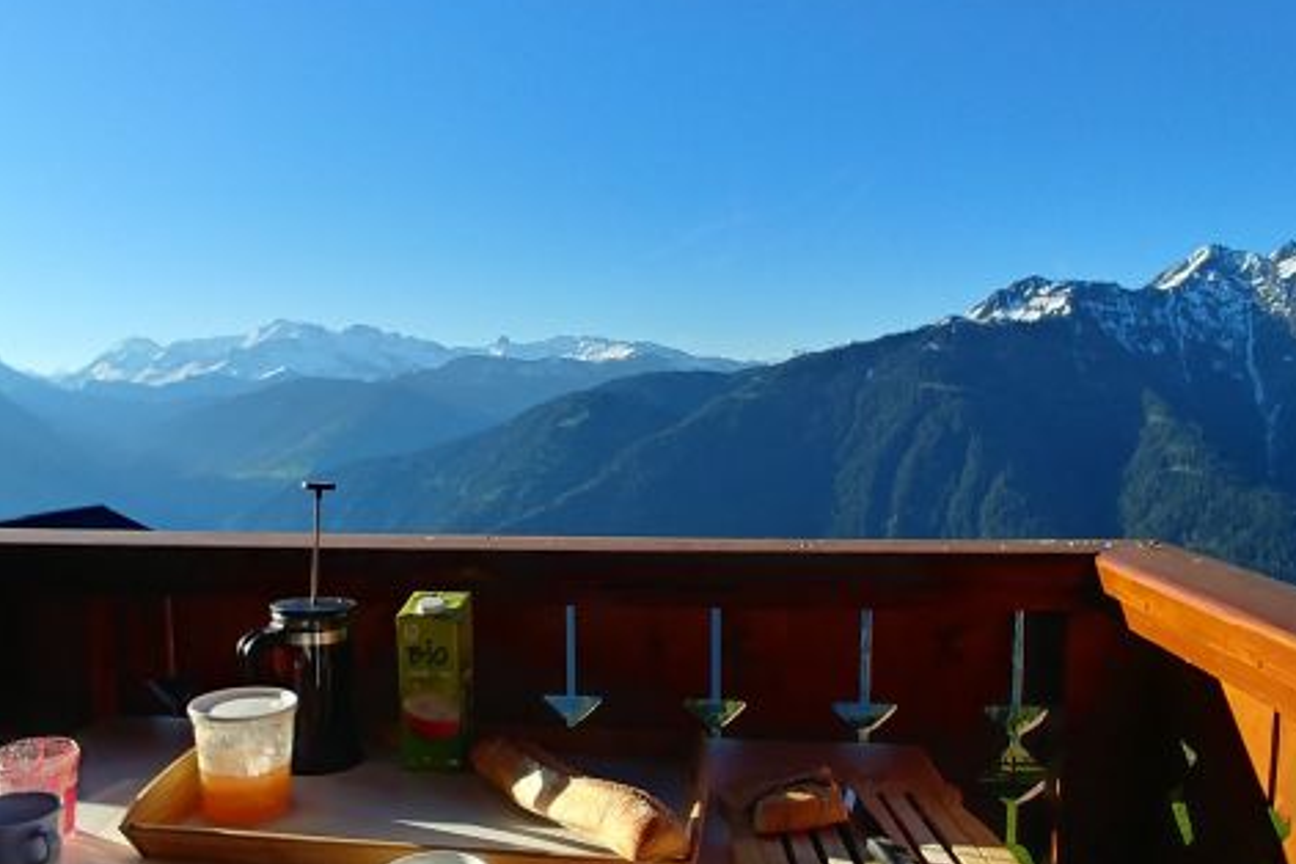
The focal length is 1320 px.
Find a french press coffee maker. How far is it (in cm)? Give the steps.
Location: (312, 664)
Opposite edges: (301, 482), (320, 771)
Size in pixels = √((320 - 301)² + (771 - 482)²) = 290 px
Real size ≈ 29.2 cm
Depth = focal length × real size / size in pixels = 1320 × 29.2 / 290 = 132.9 cm
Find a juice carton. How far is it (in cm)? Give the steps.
Location: (436, 678)
Opposite edges: (433, 769), (441, 592)
Size in pixels = √((441 - 433)² + (769 - 592)²) = 177 px
Real size ≈ 17.9 cm
Depth = focal length × real size / size in pixels = 1320 × 17.9 / 177 = 133.5 cm
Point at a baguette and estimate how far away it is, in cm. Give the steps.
Location: (581, 799)
Opposite edges: (474, 749), (686, 848)
Size in pixels = √((686 - 474)² + (848 - 749)²) = 234 px
Real size ≈ 20.3 cm
Depth = focal length × real size / size in pixels = 1320 × 20.3 / 234 = 114.5 cm
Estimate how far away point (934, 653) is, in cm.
149.3
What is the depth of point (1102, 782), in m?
1.438
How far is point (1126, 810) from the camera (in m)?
1.441
